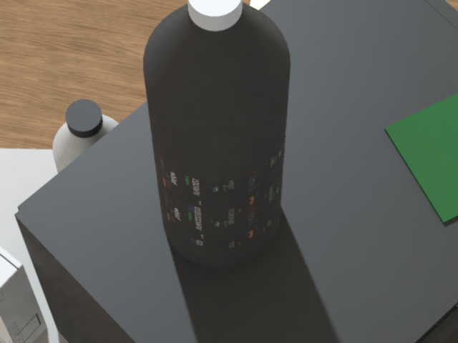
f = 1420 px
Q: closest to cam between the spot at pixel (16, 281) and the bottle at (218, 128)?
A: bottle at (218, 128)
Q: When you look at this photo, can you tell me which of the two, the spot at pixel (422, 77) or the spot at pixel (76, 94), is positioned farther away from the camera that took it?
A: spot at pixel (76, 94)
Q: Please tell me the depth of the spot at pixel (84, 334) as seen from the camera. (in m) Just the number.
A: 1.185
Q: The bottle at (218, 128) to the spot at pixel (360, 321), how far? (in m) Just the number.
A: 0.256
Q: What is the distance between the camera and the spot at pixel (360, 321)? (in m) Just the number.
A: 1.019
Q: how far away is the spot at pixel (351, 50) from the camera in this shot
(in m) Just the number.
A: 1.111
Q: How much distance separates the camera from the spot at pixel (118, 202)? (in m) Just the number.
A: 1.059
